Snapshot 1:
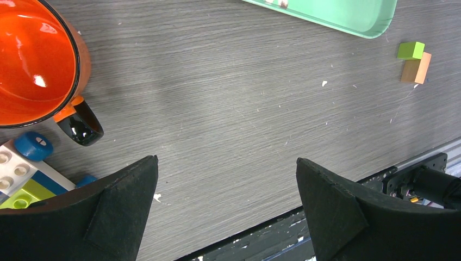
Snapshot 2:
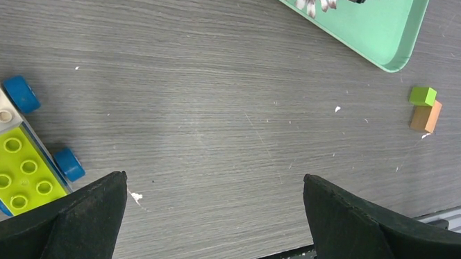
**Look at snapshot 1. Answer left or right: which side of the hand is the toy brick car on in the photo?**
Left.

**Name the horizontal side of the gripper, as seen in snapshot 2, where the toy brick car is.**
Left.

